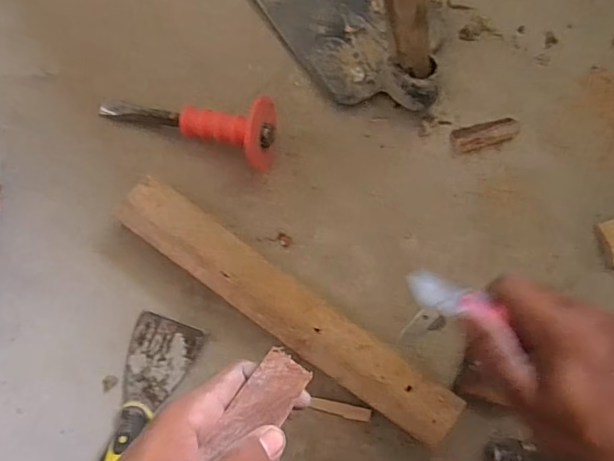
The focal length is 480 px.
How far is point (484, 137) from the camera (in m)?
0.565
